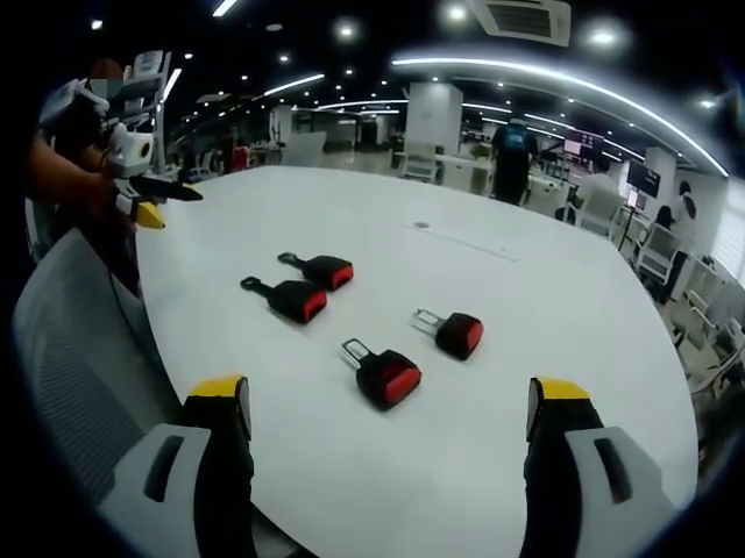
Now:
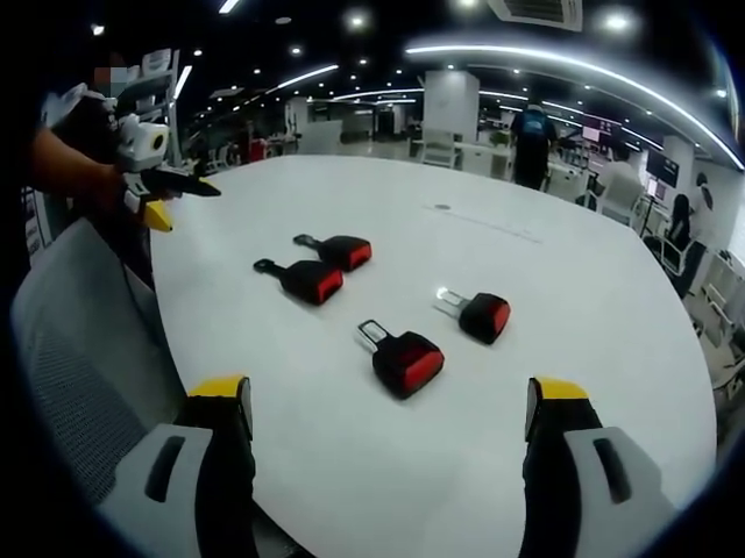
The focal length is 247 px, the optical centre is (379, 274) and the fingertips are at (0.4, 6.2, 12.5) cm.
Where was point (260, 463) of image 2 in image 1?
[257, 464]
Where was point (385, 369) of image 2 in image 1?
[368, 384]
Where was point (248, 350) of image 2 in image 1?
[238, 363]
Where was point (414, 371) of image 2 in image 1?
[394, 386]
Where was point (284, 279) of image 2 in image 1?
[271, 298]
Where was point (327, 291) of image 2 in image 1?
[312, 310]
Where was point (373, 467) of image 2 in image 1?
[358, 473]
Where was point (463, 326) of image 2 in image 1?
[439, 343]
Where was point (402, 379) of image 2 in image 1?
[383, 393]
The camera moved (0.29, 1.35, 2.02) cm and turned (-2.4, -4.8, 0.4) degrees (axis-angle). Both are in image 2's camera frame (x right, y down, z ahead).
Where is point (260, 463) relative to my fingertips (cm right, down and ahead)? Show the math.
Same point in image 1: (257, 464)
Lens distortion: too large to triangulate
Depth by eye ≈ 13.3 cm
Right of the camera ≈ -9.4 cm
Down from the camera ≈ 14.9 cm
From the fingertips = (right, down, depth) − fingertips = (-9.4, 14.9, 13.3) − (0.4, 6.2, 12.5) = (-9.8, 8.7, 0.8) cm
Is that point where the fingertips would close? no
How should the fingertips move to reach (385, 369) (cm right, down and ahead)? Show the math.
Same point in image 1: (368, 384)
Lens distortion: small
With the camera's turn undone = (368, 384) rotated by (2.4, 4.8, -0.4) degrees = (389, 372)
Shift in x = 389 − 385 = 4 px, too small to triangulate
Depth by eye ≈ 19.5 cm
Right of the camera ≈ 0.5 cm
Down from the camera ≈ 7.9 cm
From the fingertips = (right, down, depth) − fingertips = (0.5, 7.9, 19.5) − (0.4, 6.2, 12.5) = (0.1, 1.7, 7.0) cm
Is that point where the fingertips would close? no
